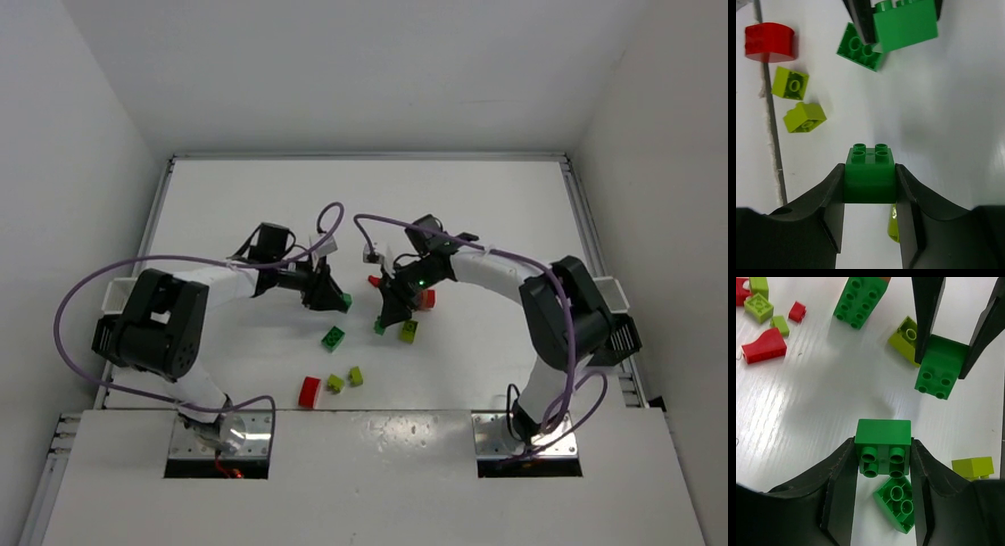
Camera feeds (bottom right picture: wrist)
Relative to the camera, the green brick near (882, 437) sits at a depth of 13.2 centimeters.
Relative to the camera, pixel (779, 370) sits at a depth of 21.5 centimeters.
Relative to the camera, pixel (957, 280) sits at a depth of 34.8 centimeters.
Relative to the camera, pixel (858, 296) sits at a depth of 21.6 centimeters.
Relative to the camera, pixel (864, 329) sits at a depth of 26.0 centimeters.
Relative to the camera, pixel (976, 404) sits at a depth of 30.2 centimeters.
